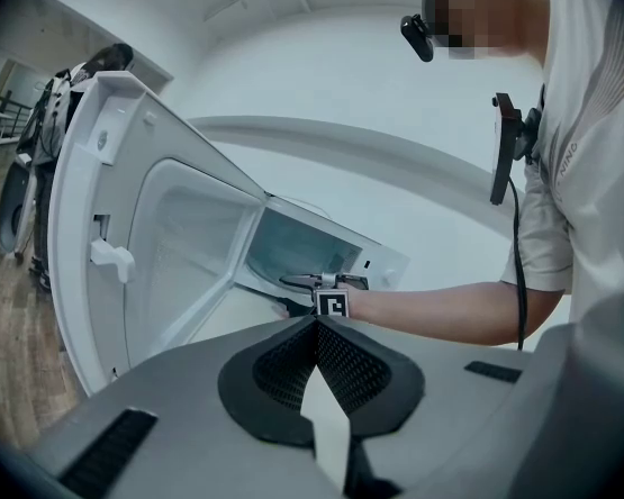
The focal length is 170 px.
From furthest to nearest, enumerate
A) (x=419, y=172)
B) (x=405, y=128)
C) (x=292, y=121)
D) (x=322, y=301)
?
(x=292, y=121) > (x=419, y=172) > (x=405, y=128) > (x=322, y=301)

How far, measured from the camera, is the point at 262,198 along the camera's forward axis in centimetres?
34.3

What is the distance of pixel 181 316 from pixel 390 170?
3.012 feet

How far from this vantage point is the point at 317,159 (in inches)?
34.48

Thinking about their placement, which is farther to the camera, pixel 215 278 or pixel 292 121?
pixel 292 121

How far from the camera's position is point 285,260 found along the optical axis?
673mm

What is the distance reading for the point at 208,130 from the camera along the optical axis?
1292 mm

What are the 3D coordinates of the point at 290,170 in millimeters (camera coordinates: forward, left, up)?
(937, 129, 471)

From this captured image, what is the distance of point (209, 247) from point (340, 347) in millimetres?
209

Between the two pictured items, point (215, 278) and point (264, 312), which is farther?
point (264, 312)

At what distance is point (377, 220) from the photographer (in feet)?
2.50

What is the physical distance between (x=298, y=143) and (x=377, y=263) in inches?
34.60

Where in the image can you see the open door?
[123, 238]

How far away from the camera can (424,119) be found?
528mm

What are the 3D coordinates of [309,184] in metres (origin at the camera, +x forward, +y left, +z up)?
(0.892, 0.013, 0.357)

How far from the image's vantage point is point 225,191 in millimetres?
164

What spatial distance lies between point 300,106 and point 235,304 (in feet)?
3.25

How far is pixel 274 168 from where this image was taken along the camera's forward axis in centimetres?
98.0
